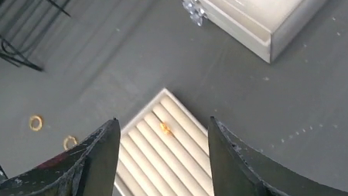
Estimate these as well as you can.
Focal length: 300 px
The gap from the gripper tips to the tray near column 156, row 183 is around 26.0 cm.
